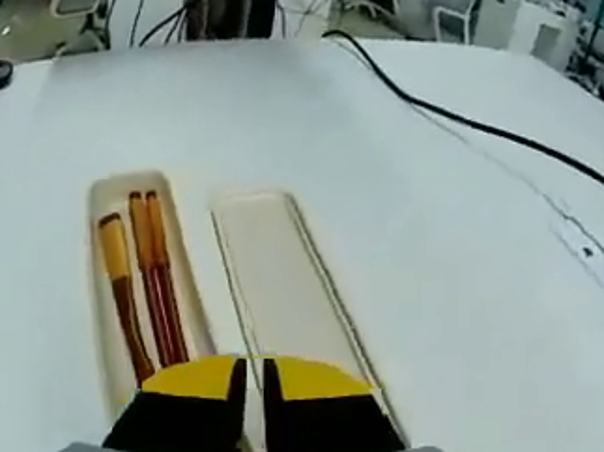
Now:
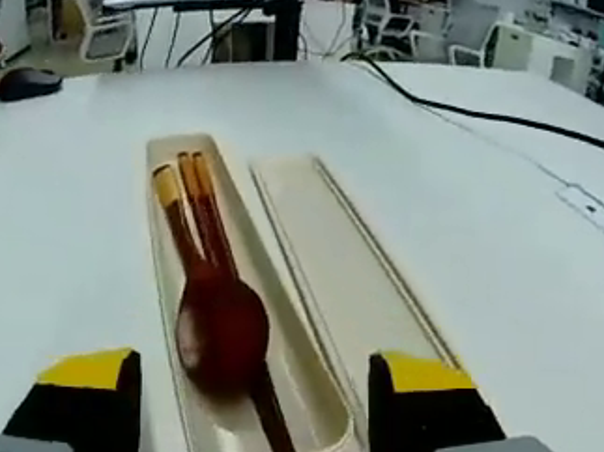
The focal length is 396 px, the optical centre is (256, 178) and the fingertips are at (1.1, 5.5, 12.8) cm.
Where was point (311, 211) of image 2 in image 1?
[279, 269]
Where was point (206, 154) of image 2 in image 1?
[160, 196]
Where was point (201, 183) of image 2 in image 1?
[155, 234]
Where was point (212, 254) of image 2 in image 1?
[166, 352]
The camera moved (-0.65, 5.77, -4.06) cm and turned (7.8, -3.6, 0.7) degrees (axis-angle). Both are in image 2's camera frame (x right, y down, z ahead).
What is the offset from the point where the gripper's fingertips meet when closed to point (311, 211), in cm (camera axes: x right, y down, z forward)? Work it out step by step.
Match in image 1: (279, 269)
Lens distortion: small
Without the rotation = (279, 269) rotated by (-7.8, 3.6, -0.7) degrees = (307, 328)
Parallax in y = 328 − 211 = 117 px
Pixels from centre = 328 − 178 = 150 px
Depth = (focal length × move down − pixels from centre × move ahead) / parallax = (396 × 5.77 − 150 × (-4.06)) / 117 = (2284.92 − (-609)) / 117 = 2893.92 / 117 = 24.7 cm
Right of the camera = (x − centre x) × depth / focal length = (311 − 256) × 24.7 / 396 = 3.4 cm
Down from the camera = (y − centre y) × depth / focal length = (211 − 178) × 24.7 / 396 = 2.1 cm
From the fingertips = (right, down, depth) − fingertips = (3.4, 2.1, 24.7) − (1.1, 5.5, 12.8) = (2.3, -3.4, 11.9) cm
Between the fingers? no
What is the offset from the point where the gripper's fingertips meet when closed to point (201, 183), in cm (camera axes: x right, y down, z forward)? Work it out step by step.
Match in image 1: (155, 234)
Lens distortion: small
Without the rotation = (155, 234) rotated by (-7.8, 3.6, -0.7) degrees = (180, 290)
Parallax in y = 290 − 183 = 107 px
Pixels from centre = 290 − 178 = 112 px
Depth = (focal length × move down − pixels from centre × move ahead) / parallax = (396 × 5.77 − 112 × (-4.06)) / 107 = (2284.92 − (-454.72)) / 107 = 2739.64 / 107 = 25.6 cm
Right of the camera = (x − centre x) × depth / focal length = (201 − 256) × 25.6 / 396 = -3.6 cm
Down from the camera = (y − centre y) × depth / focal length = (183 − 178) × 25.6 / 396 = 0.3 cm
From the fingertips = (right, down, depth) − fingertips = (-3.6, 0.3, 25.6) − (1.1, 5.5, 12.8) = (-4.7, -5.2, 12.8) cm
Between the fingers? no
